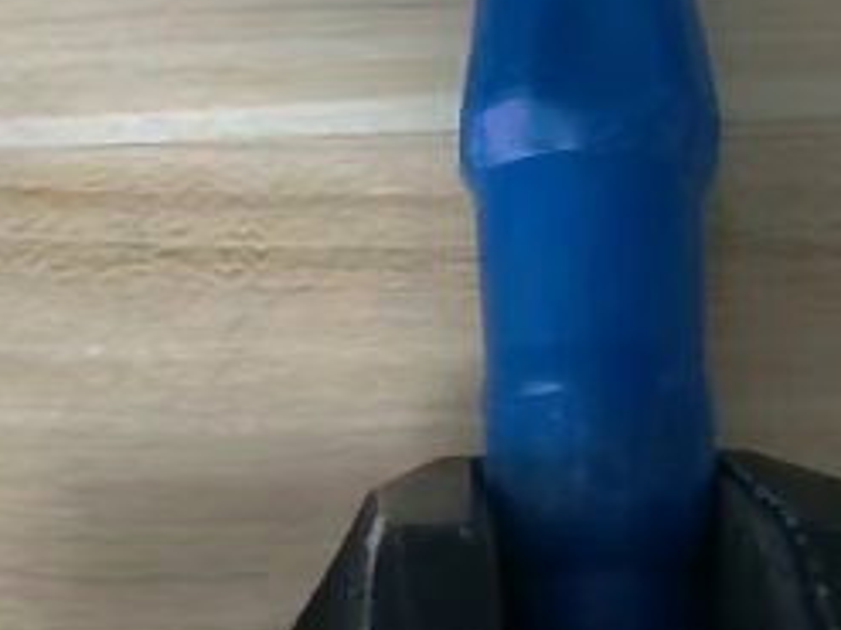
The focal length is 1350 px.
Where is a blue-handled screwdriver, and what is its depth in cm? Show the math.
Pixel: (590, 417)
Edges: (490, 488), (711, 485)
Size in the image = sqrt((711 - 490)**2 + (488 - 485)**2) = 221 px
Actual size ~ 1.5 cm
Distance from the camera = focal length * actual size / size in the image = 1350 * 1.5 / 221 = 9.2 cm
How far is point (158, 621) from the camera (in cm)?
10.9
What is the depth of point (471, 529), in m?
0.085
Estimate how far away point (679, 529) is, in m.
0.090
